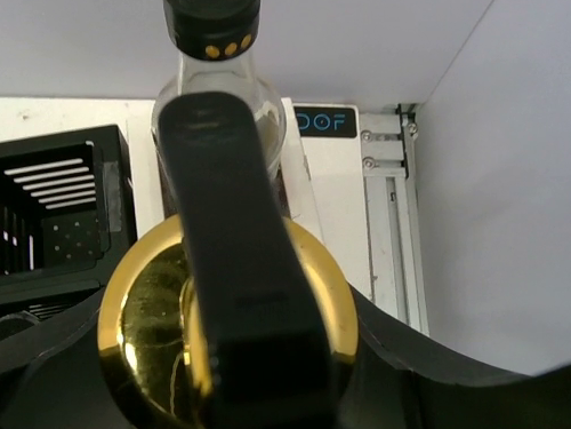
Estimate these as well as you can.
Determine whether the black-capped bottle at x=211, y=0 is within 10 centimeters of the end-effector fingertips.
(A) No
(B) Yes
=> (B) Yes
